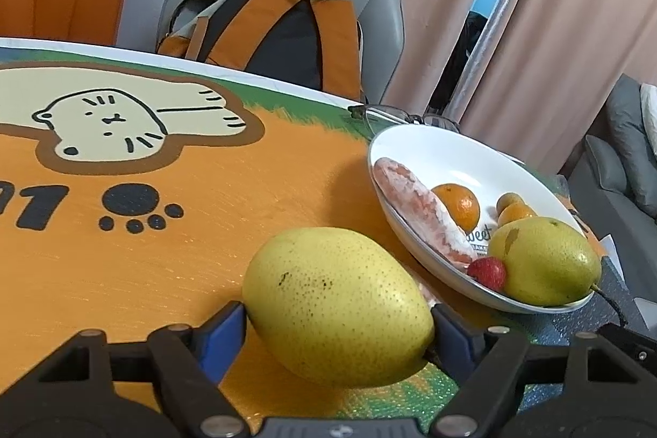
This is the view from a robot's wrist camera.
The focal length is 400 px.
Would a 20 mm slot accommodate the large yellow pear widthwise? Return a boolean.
false
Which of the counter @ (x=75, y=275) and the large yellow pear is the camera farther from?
the counter
